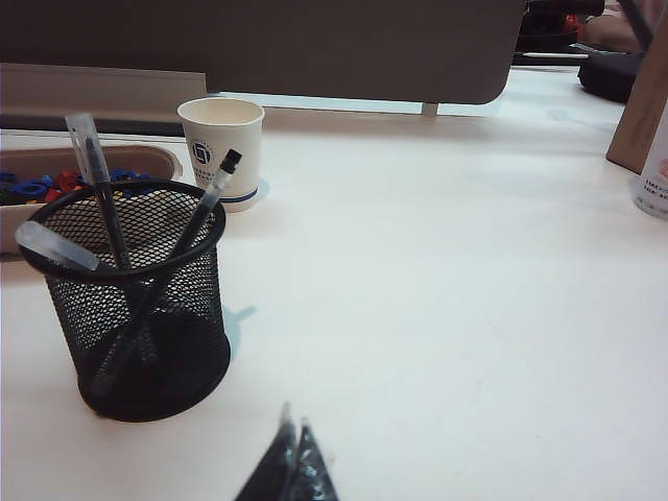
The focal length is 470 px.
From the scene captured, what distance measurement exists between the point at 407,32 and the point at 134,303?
0.56m

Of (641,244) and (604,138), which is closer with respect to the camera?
(641,244)

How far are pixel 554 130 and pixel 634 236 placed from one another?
0.29 meters

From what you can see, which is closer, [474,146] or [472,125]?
[474,146]

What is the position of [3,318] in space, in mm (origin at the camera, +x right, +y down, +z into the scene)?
(-215, 45, 305)

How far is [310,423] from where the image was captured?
0.832 ft

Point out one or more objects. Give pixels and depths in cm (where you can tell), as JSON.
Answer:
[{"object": "paper cup", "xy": [221, 153]}, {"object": "pen", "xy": [196, 221], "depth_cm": 23.8}]

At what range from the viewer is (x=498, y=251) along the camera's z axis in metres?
0.41

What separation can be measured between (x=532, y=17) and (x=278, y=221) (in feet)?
3.16

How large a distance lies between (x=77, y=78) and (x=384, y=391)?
0.59 metres

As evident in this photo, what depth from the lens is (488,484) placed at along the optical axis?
231mm

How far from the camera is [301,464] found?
0.08m

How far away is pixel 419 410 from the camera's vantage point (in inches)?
10.42

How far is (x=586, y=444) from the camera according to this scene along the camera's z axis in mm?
253

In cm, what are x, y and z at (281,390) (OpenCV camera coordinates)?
(-3.3, 8.1, 27.0)

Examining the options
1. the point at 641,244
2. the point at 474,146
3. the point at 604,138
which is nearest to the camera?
the point at 641,244

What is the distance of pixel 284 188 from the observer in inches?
19.07

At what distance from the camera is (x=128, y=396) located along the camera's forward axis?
0.798ft
